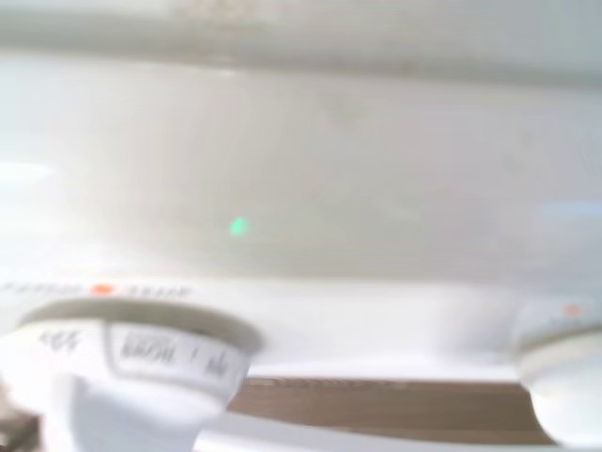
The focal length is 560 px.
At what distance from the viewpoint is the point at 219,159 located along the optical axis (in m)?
0.093

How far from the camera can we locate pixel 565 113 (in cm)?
9.5

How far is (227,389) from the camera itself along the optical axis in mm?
139

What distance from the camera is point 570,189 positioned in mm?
98

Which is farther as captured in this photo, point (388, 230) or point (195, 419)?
point (195, 419)

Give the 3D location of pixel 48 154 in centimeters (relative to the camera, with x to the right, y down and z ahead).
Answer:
(-4.2, -1.2, 9.1)

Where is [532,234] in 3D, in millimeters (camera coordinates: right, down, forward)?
(41, 1, 103)

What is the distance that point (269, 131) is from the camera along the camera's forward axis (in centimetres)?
9.2

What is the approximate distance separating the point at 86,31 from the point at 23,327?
2.66 inches

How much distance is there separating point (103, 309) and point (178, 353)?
0.019m

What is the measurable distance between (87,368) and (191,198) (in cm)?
5.0

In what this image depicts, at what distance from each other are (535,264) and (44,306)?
0.339ft

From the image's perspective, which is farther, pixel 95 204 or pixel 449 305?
pixel 449 305

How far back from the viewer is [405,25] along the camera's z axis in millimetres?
103

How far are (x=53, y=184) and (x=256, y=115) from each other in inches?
1.37

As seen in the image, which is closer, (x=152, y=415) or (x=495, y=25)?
(x=495, y=25)

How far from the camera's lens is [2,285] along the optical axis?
0.381 feet

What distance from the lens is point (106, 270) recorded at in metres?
0.111

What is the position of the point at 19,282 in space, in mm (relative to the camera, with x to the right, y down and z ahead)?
(-58, 11, 115)

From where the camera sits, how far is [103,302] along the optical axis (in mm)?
122

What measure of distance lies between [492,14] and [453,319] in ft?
0.231
